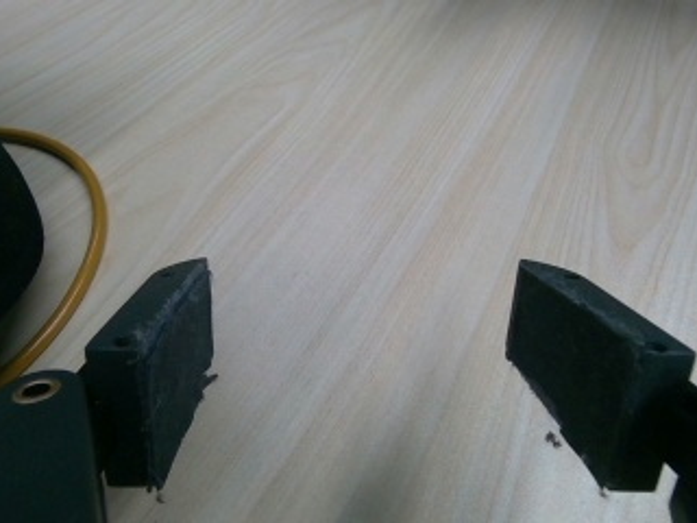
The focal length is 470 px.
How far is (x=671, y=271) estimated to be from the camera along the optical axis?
0.179 metres

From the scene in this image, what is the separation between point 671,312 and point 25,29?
1.203 ft

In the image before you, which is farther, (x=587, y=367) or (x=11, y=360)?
(x=11, y=360)

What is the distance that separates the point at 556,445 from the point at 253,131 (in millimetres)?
176

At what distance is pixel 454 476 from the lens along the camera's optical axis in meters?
0.134

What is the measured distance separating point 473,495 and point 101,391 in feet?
0.347

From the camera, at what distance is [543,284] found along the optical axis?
3.67 inches

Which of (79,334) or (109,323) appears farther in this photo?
(79,334)

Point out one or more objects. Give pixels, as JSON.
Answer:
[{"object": "thin amber ring", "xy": [81, 245]}]

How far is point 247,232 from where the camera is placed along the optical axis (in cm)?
18.6

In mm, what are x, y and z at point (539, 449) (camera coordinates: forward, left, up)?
(139, -55, -54)

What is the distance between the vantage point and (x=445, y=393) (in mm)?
148

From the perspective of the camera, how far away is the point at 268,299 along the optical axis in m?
0.167

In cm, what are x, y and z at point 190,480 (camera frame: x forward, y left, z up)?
(13.1, 4.5, -6.2)

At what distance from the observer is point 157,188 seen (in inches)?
7.82

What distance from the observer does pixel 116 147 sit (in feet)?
0.702

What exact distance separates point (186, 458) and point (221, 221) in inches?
3.60

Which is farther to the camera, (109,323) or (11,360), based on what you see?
(11,360)
